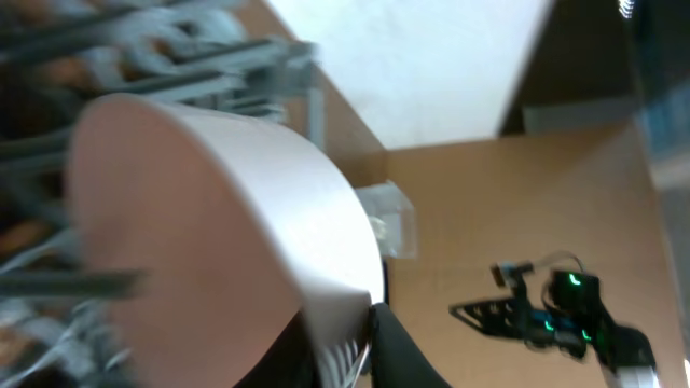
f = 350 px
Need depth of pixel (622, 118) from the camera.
Its depth is about 107.3 cm.
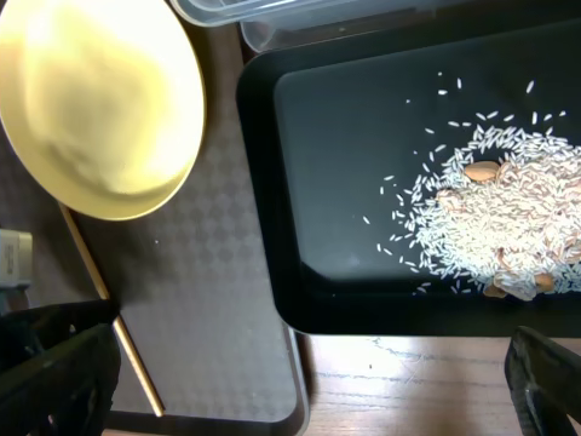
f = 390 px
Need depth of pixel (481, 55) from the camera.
Its depth is about 22.7 cm.
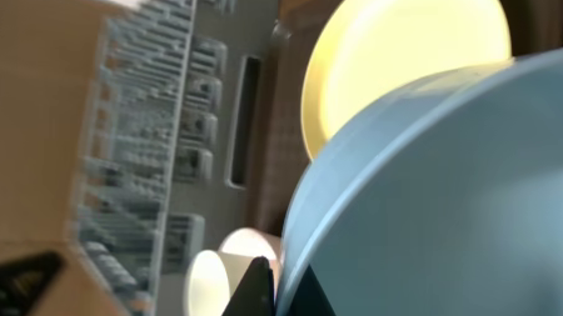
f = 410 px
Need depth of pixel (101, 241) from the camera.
Its depth is about 68.5 cm.
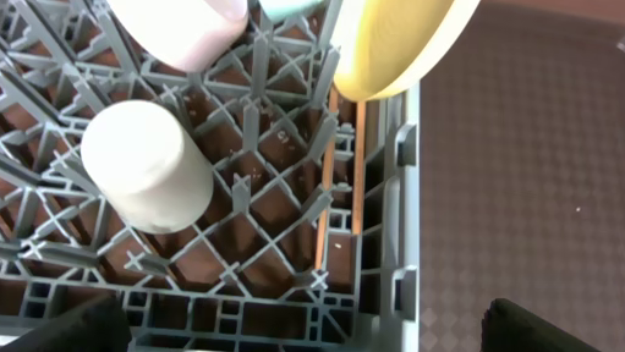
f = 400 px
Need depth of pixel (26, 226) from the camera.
Its depth is about 28.9 cm.
